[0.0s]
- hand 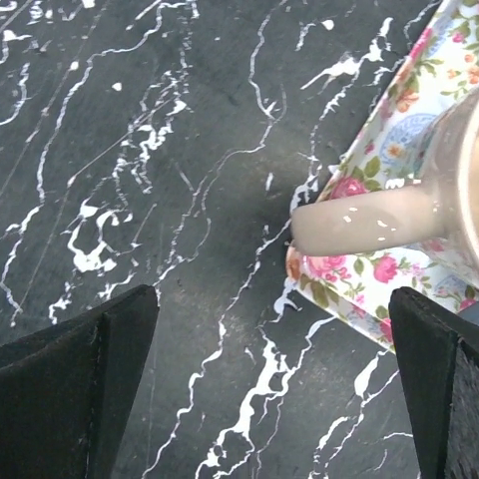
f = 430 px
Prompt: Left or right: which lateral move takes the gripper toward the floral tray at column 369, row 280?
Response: right

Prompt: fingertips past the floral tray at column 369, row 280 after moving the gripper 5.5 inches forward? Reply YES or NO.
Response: YES

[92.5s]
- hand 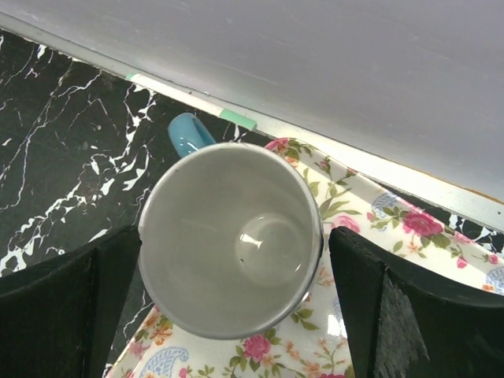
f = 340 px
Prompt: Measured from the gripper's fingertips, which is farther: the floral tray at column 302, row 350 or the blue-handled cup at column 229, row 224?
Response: the floral tray

